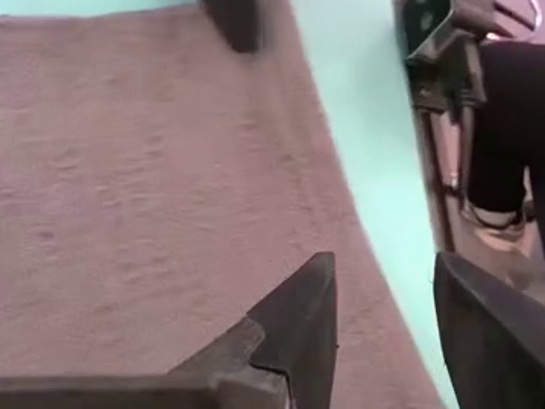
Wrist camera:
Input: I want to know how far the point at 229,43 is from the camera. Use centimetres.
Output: Approximately 23.2 cm.
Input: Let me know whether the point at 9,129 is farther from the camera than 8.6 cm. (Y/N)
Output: Y
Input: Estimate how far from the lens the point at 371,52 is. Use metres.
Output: Its depth is about 0.264 m.
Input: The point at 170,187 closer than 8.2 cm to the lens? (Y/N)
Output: N
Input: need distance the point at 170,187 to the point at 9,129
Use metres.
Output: About 0.059 m apart.
